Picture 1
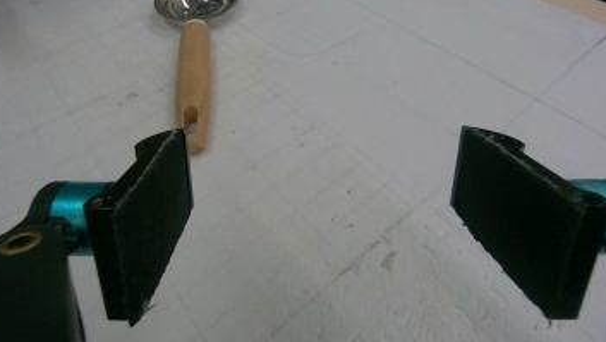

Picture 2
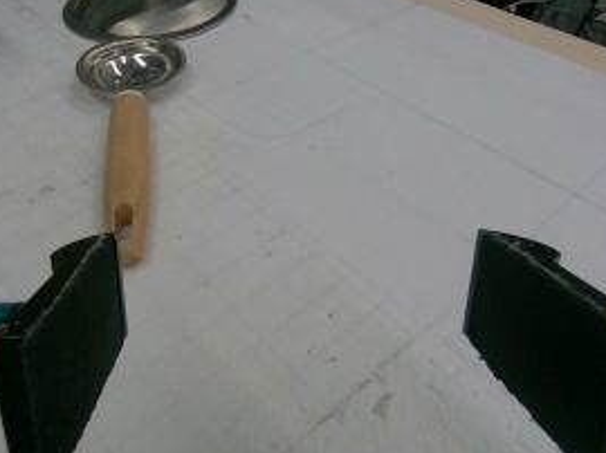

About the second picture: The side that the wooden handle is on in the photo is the left.
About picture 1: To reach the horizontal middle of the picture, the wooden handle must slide right.
